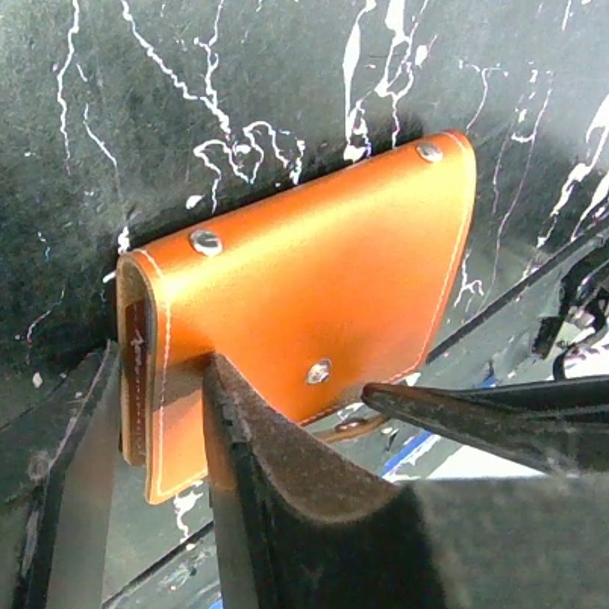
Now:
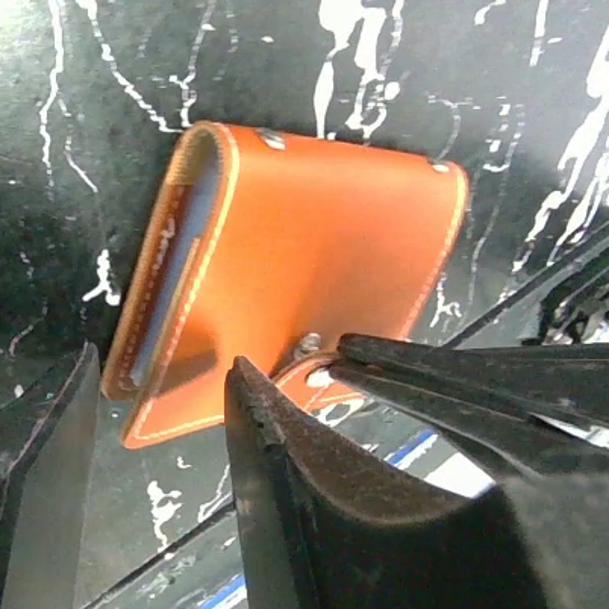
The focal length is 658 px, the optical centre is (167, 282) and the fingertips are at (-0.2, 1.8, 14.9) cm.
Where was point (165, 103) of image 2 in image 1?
[188, 68]
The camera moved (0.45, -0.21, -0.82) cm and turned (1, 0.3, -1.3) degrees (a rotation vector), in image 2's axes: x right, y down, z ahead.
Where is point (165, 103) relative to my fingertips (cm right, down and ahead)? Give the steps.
Match in image 1: (188, 68)
Lens distortion: small
Without the rotation = (188, 68) rotated by (-1, -0.3, 1.3) degrees = (189, 81)
Parallax in x = 189 − 165 = 24 px
Pixels from centre = 189 − 167 = 22 px
Depth = (focal length × move right − pixels from centre × move ahead) ÷ parallax = (658 × 0.45 − 22 × (-0.82)) ÷ 24 = (296.1 − (-18.04)) ÷ 24 = 314.14 ÷ 24 = 13.1 cm
Right of the camera = (x − centre x) × depth ÷ focal length = (165 − 167) × 13.1 ÷ 658 = 0.0 cm
Down from the camera = (y − centre y) × depth ÷ focal length = (103 − 282) × 13.1 ÷ 658 = -3.6 cm
From the fingertips = (right, down, depth) − fingertips = (0.0, -3.6, 13.1) − (-0.2, 1.8, 14.9) = (0.2, -5.4, -1.8) cm
Would closing now pinch that exact spot? no
